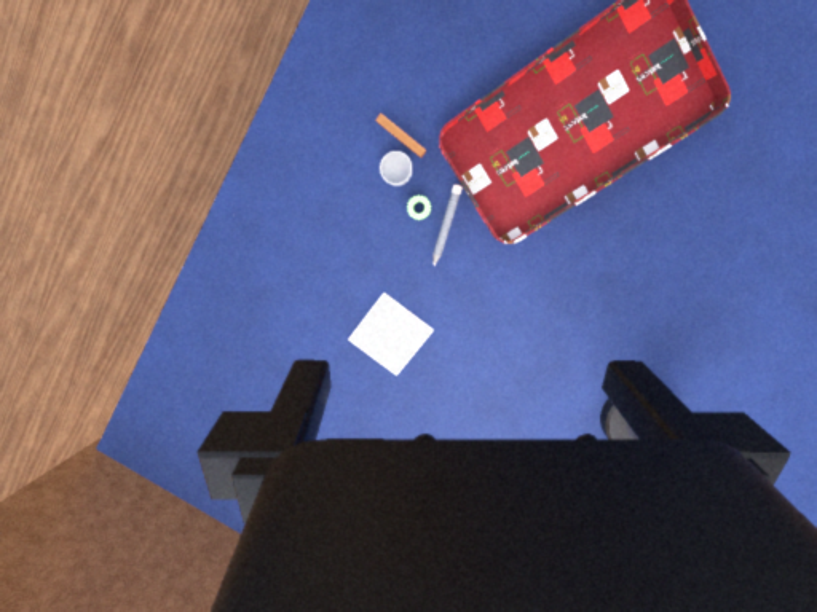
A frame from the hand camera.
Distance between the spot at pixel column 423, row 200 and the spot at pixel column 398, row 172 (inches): 2
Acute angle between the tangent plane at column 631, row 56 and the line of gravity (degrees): 90
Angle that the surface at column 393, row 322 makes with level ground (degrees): 0
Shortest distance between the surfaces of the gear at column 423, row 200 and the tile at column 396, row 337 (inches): 4
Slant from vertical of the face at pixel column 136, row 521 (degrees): 0
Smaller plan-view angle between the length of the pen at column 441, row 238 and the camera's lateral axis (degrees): 74
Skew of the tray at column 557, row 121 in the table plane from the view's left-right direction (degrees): 33
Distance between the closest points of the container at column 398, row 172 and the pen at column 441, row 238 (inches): 2
